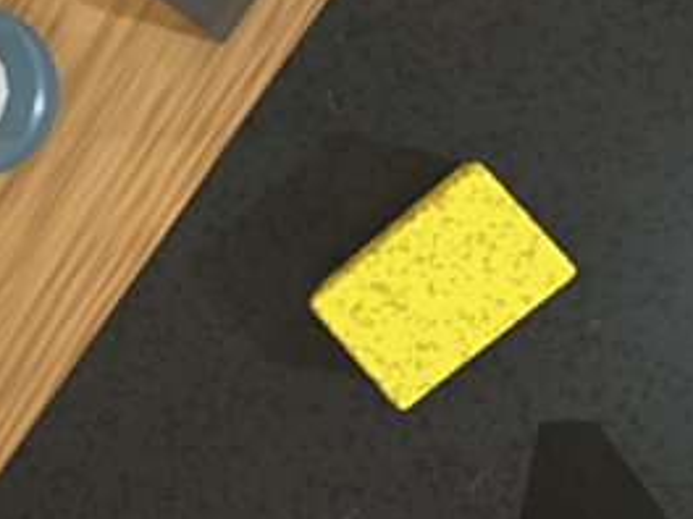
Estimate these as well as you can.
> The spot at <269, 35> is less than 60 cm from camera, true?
Yes
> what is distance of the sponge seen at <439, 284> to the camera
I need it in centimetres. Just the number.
33.7
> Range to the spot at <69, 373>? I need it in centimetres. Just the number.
38.9
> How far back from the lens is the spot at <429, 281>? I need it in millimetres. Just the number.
337
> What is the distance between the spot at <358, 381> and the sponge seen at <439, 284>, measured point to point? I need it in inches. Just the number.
3.0
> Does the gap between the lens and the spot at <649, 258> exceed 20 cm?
Yes
